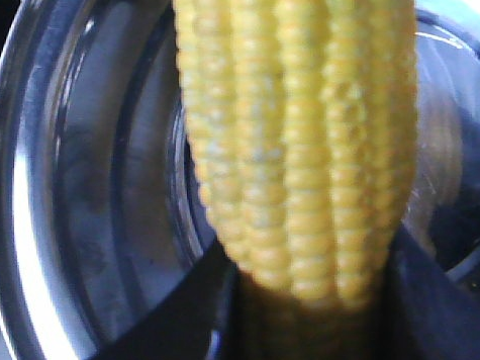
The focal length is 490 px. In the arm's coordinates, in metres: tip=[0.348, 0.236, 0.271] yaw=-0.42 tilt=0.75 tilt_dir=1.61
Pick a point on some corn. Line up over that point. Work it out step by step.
Corn: at (294, 82)
Where the gripper would land: (300, 245)
Gap right in the image ~ 0.020 m
Gap up in the image ~ 0.021 m
Image right, in the arm's axes = (cos(yaw), sin(yaw)) = (cos(-0.42), sin(-0.42)) = (0.913, -0.408)
Image up, in the arm's axes = (-sin(yaw), cos(yaw)) = (0.408, 0.913)
Move = gap right * image right + gap up * image up = 0.020 * (0.913, -0.408) + 0.021 * (0.408, 0.913) = (0.027, 0.011) m
New position = tip + move = (0.348, 0.236) + (0.027, 0.011) = (0.375, 0.247) m
Distance to move = sqrt(0.027**2 + 0.011**2) = 0.029 m
Already lined up (within 0.02 m)? 0.029 >= 0.02, so no
